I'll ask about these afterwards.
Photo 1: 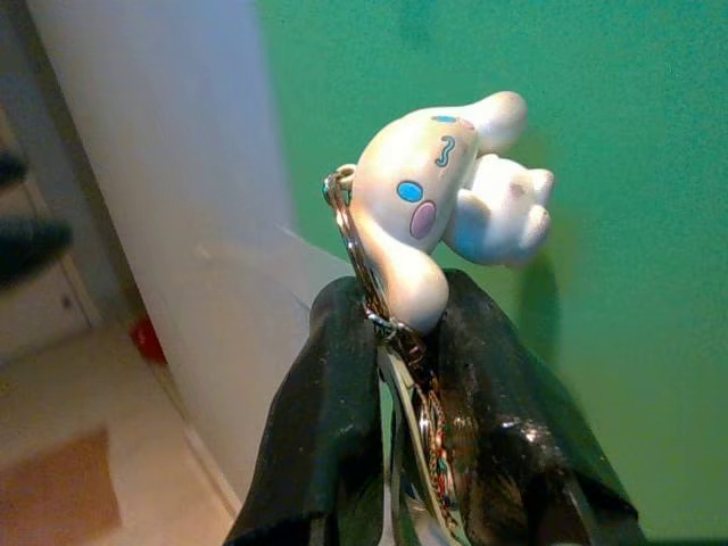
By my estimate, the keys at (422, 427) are 78 millimetres from the camera.
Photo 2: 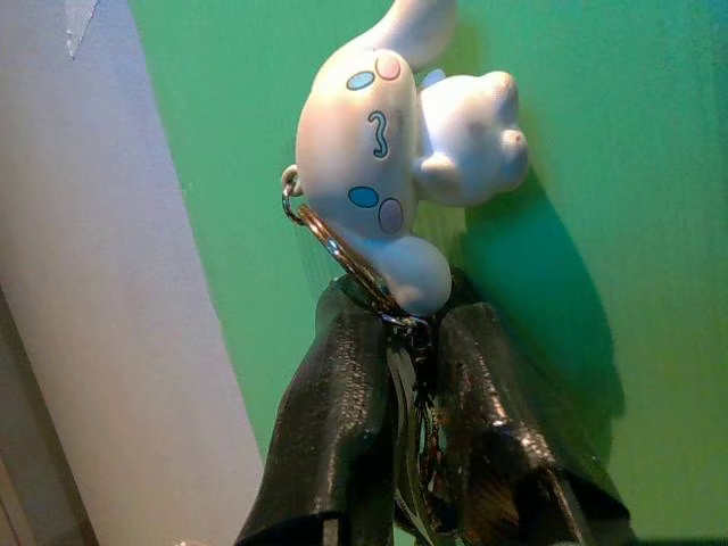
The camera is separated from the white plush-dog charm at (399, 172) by 77 millimetres.
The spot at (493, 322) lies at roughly 75 millimetres from the camera.
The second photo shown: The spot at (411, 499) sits 84 millimetres from the camera.
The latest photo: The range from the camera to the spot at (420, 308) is 80 millimetres.
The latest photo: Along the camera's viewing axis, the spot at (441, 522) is 85 millimetres out.
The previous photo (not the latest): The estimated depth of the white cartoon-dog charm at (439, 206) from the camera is 85 millimetres.
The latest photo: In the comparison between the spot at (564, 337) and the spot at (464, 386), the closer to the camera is the spot at (464, 386).
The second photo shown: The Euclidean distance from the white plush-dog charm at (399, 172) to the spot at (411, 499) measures 59 millimetres.
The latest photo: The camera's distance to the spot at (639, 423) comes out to 93 millimetres.
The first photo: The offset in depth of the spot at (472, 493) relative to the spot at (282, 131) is -182 millimetres.
